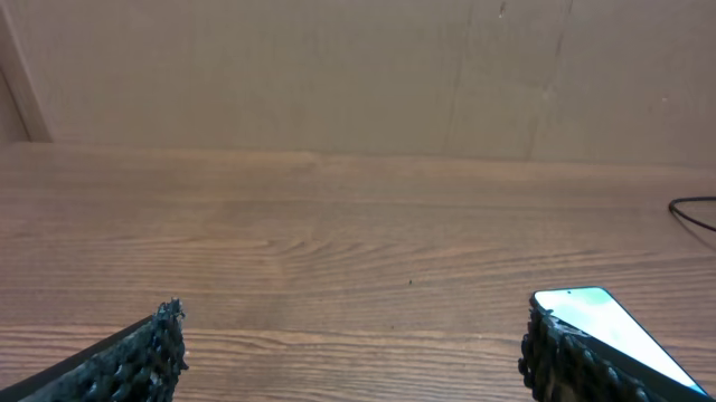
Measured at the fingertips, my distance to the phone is 31.0 centimeters.
